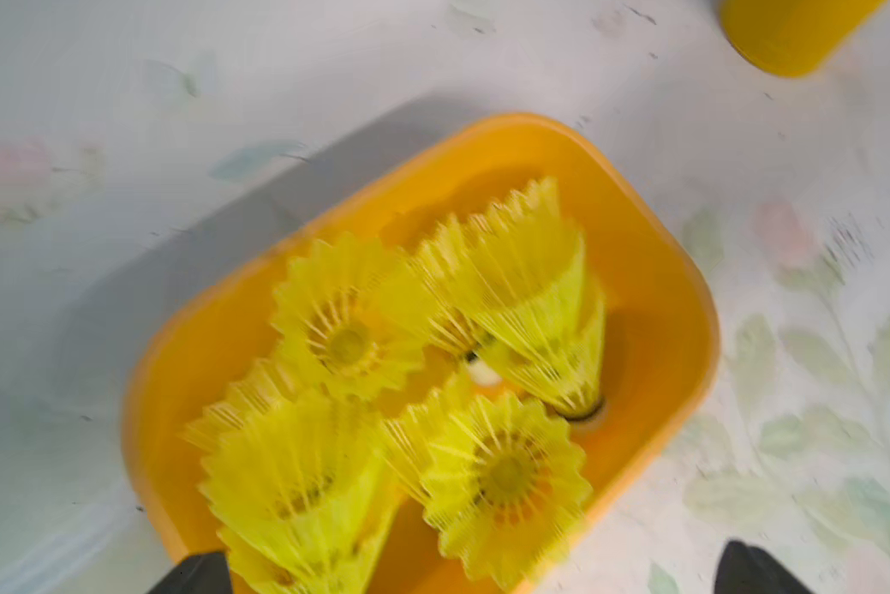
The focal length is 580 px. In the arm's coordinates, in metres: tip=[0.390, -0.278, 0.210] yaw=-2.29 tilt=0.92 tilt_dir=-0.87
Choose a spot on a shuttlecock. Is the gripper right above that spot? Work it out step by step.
Shuttlecock: at (504, 483)
Spot straight below the gripper: (387, 533)
Error right in the picture ≈ 0.044 m
Error up in the picture ≈ 0.018 m
Picture right, in the arm's axes = (cos(yaw), sin(yaw)) = (cos(-2.29), sin(-2.29)) = (-0.659, -0.752)
Picture up, in the arm's axes = (-sin(yaw), cos(yaw)) = (0.752, -0.659)
Move = error right × picture right + error up × picture up = 0.044 × (-0.659, -0.752) + 0.018 × (0.752, -0.659) = (-0.015, -0.045) m
Goal = tip + move = (0.390, -0.278) + (-0.015, -0.045) = (0.375, -0.323) m
Distance to move = √((-0.015)² + (-0.045)²) = 0.047 m
Lined up (within 0.02 m)? 0.047 ≥ 0.02, so no
